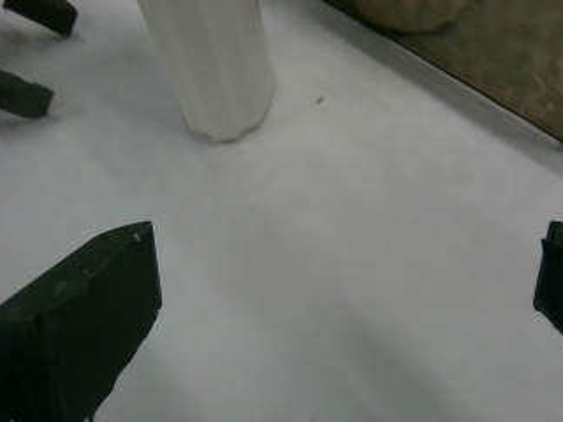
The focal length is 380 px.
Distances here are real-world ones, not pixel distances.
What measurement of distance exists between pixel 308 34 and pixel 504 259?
7.81 inches

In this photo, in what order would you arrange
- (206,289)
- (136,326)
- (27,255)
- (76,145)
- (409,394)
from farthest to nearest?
1. (76,145)
2. (27,255)
3. (206,289)
4. (409,394)
5. (136,326)

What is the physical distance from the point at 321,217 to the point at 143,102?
14.2 cm

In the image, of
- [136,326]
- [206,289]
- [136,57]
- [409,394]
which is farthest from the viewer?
[136,57]

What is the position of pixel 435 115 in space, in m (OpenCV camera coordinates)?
(0.090, -0.056, 0.217)

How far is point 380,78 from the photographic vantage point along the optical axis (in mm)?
237

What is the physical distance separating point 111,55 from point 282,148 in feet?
0.513

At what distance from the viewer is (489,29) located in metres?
0.189

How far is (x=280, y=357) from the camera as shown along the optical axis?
158 millimetres

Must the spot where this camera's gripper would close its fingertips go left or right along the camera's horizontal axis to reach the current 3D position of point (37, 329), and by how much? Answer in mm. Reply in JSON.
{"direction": "left", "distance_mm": 52}

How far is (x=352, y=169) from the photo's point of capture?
203 millimetres

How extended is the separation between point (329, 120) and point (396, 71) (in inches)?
2.37

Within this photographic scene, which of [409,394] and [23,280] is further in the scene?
[23,280]

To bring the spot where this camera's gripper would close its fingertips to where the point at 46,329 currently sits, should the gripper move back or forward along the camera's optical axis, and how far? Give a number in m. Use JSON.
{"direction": "back", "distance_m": 0.054}

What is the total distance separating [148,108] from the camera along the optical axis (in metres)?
0.247

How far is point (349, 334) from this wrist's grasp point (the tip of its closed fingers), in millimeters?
67

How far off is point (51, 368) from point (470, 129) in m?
0.217

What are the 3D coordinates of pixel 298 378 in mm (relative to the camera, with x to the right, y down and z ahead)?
(7, 67, 153)

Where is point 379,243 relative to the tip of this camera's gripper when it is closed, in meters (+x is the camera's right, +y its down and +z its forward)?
(0.029, 0.009, 0.068)

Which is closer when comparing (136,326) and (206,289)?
(136,326)

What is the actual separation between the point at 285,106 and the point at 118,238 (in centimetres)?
17.3

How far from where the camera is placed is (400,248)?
17.6 centimetres

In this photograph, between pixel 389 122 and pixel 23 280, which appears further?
pixel 389 122

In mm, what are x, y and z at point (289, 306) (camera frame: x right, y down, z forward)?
(4, 42, 168)

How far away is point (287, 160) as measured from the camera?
0.211 metres

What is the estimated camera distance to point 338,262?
17.6 cm

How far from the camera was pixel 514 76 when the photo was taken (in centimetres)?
19.3
